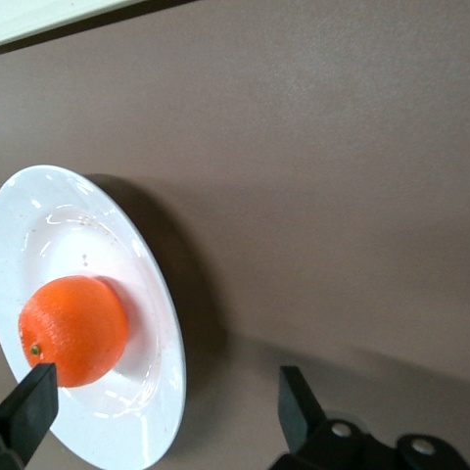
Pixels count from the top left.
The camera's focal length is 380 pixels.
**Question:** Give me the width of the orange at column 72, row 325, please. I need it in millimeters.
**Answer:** Close to 68 mm.

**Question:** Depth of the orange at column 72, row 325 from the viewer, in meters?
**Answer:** 0.231 m from the camera.

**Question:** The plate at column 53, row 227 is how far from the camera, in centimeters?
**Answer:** Roughly 29.0 cm from the viewpoint.

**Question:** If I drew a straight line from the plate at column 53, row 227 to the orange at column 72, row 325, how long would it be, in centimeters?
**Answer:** I get 9.2 cm.

